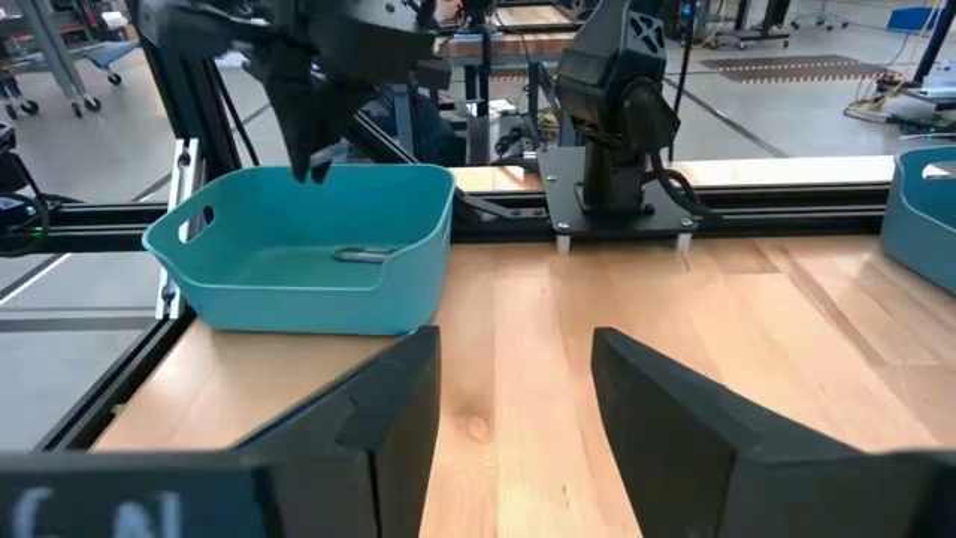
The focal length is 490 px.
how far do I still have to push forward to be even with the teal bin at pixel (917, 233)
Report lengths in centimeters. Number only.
25.6
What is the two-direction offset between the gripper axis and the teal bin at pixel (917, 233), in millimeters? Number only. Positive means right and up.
[+326, -49]
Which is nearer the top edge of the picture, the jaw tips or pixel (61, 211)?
pixel (61, 211)
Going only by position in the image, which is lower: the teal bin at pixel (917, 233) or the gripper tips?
the gripper tips
